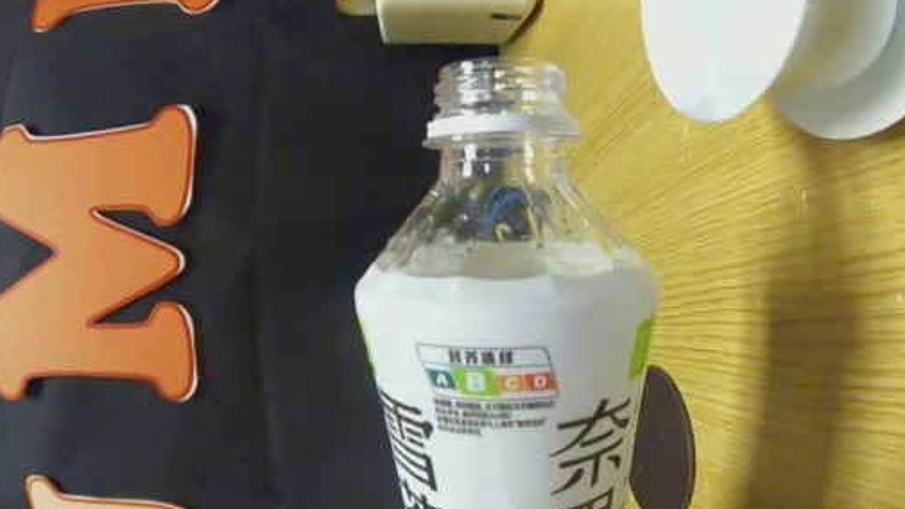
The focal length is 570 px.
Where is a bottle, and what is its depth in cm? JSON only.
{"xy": [511, 289], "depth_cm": 8.2}
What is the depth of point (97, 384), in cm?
52.0
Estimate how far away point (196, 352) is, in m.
0.544
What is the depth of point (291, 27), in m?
0.539
